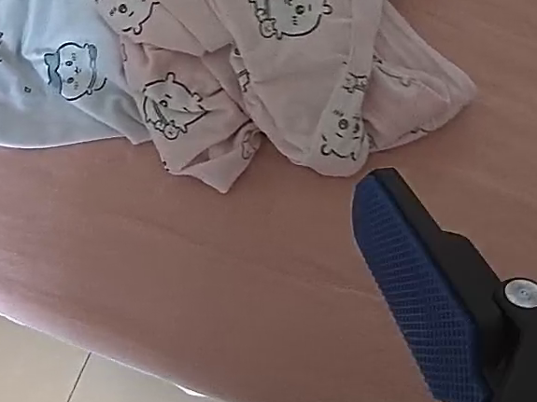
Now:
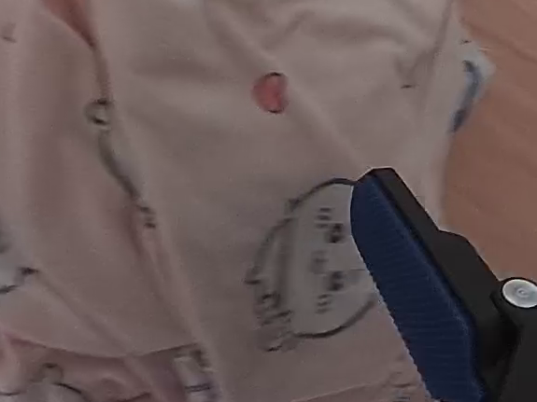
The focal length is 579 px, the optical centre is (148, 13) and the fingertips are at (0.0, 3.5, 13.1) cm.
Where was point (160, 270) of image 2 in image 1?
[211, 0]
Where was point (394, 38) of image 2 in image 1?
out of view
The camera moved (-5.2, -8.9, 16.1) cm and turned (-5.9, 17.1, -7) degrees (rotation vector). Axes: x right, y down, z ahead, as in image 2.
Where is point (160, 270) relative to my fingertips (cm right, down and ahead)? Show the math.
Same point in image 1: (211, 0)
Lens distortion: noticeable, but triangulation still works here
Without the rotation = (211, 0) rotated by (5.9, -17.1, 7) degrees = (42, -64)
Shift in y = -64 - 270 = -334 px
Pixels from centre = -64 - 13 = -77 px
Depth = (focal length · move down - pixels from centre · move ahead) / shift = (579 · (-8.9) - (-77) · 16.1) / (-334) = (-5153.1 - (-1239.7)) / (-334) = -3913.4 / (-334) = 11.7 cm
Right of the camera ≈ 0.3 cm
Down from the camera ≈ 5.6 cm
From the fingertips = (right, down, depth) - fingertips = (0.3, 5.6, 11.7) - (0.0, 3.5, 13.1) = (0.3, 2.1, -1.4) cm
Between the fingers? maybe
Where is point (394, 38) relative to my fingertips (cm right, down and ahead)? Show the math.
Same point in image 1: out of view, so can't triangulate
Depth by eye ≈ 14.0 cm
Right of the camera ≈ 6.4 cm
Down from the camera ≈ 0.7 cm
From the fingertips = (right, down, depth) - fingertips = (6.4, 0.7, 14.0) - (0.0, 3.5, 13.1) = (6.4, -2.8, 0.9) cm
Between the fingers? no
